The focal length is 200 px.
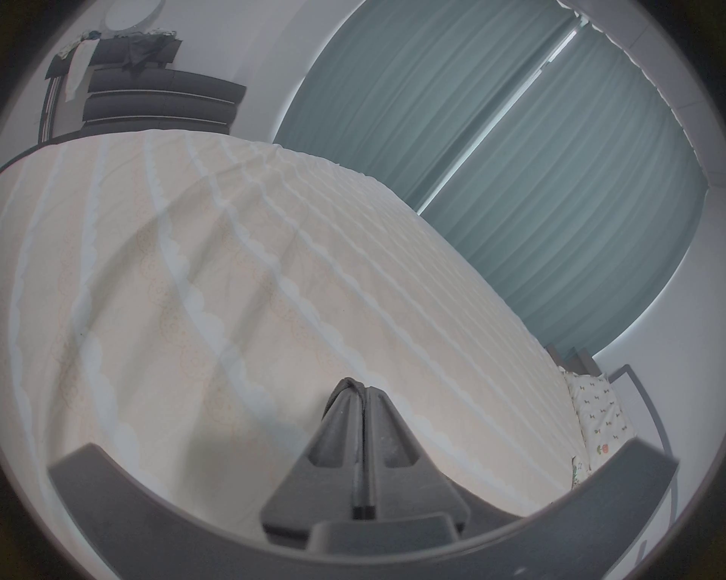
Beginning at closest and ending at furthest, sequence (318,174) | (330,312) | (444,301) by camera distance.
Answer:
1. (330,312)
2. (444,301)
3. (318,174)

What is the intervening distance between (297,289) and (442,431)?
18.9 cm

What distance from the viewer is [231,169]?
0.783 feet

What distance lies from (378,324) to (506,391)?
0.29m

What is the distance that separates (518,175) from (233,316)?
1.47 meters

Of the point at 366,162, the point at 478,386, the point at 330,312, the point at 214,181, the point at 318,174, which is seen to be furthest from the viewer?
the point at 366,162

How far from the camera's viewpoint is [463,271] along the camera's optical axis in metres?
0.68

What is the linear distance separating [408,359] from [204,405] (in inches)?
6.98

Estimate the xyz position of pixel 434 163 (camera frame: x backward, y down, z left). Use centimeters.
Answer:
(-109.4, -82.2, -47.3)

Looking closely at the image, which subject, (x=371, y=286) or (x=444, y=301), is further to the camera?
(x=444, y=301)

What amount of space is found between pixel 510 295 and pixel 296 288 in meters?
1.47

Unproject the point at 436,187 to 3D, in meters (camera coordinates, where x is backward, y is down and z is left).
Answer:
(-1.149, -0.668, -0.492)

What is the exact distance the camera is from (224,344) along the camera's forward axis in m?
0.10

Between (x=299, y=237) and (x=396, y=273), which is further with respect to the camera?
(x=396, y=273)

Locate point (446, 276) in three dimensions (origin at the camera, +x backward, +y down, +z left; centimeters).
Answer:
(-48.9, -3.6, -22.2)

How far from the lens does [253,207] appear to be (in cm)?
21.5

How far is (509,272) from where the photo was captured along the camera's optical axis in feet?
3.66

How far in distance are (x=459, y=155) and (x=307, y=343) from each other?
55.12 inches

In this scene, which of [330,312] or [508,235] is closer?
[330,312]

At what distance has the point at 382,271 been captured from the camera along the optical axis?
29.1cm

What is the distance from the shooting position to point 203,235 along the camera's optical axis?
0.469ft

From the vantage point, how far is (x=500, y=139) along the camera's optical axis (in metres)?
0.85

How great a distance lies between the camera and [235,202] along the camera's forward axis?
7.76 inches
